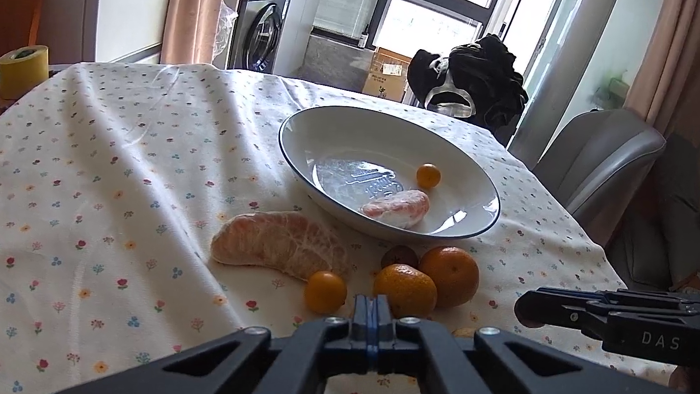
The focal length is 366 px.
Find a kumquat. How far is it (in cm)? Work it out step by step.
Pixel: (326, 292)
Opposite edges: (315, 313), (335, 274)
Apparent size = √((335 − 315)² + (313 − 274)²) = 44 px
Actual size ≈ 2.6 cm
Depth = focal length × actual size / apparent size = 366 × 2.6 / 44 = 21.6 cm
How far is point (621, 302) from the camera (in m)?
0.20
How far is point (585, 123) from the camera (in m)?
1.13
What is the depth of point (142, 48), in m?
0.88
